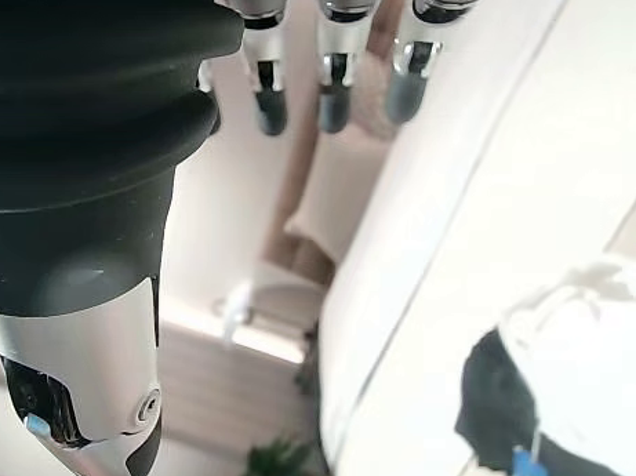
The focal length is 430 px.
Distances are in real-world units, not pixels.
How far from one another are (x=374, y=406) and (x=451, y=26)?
0.97m

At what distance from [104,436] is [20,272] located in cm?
3.8

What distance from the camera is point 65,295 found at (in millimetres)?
62

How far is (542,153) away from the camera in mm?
685

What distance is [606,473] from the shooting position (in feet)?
1.43

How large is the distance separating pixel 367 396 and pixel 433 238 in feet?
1.33

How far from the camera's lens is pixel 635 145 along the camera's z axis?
1.736 ft

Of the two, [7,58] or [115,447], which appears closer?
[7,58]

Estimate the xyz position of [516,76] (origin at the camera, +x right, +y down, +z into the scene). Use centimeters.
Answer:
(34.8, -28.7, 82.6)

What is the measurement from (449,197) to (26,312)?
93.1 centimetres

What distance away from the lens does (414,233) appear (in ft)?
3.45

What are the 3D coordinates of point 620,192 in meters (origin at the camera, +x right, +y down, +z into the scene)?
(0.331, -0.051, 0.528)

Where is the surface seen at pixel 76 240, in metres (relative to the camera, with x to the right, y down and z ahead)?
(-0.034, 0.000, 0.058)

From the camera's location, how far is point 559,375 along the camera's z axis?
0.48 meters

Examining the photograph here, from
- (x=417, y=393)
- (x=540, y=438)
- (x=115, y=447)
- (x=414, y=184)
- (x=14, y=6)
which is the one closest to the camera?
(x=14, y=6)

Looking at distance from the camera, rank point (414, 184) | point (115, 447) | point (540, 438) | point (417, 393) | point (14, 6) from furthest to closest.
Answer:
1. point (414, 184)
2. point (417, 393)
3. point (540, 438)
4. point (115, 447)
5. point (14, 6)

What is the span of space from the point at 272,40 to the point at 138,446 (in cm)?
11.8

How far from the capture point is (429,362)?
81.3cm

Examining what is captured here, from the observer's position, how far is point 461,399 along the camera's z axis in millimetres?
641

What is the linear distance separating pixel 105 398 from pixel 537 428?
550 mm

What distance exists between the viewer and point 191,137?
0.211 ft

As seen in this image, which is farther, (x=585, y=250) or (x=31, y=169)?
(x=585, y=250)

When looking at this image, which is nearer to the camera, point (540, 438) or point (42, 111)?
point (42, 111)
